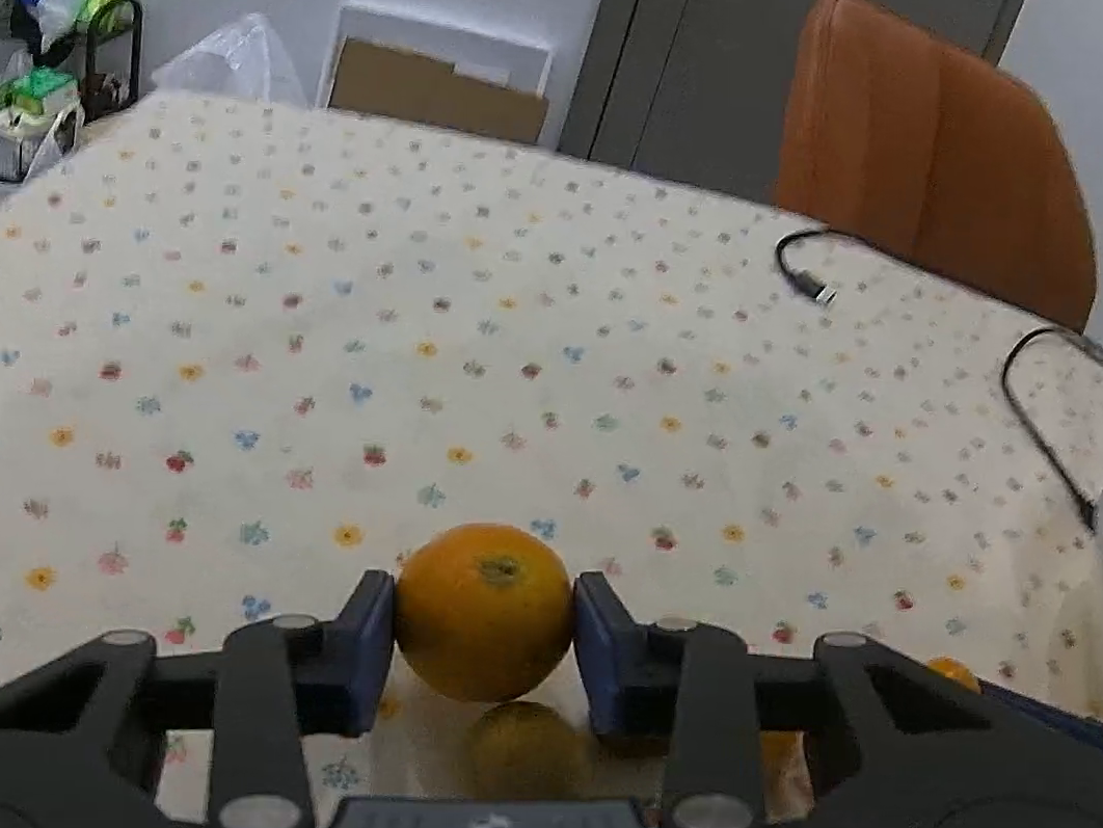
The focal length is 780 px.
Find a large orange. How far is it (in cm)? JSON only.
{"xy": [482, 615], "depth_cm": 13.4}
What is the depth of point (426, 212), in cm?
35.4
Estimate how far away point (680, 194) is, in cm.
44.6
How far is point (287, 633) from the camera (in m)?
0.10
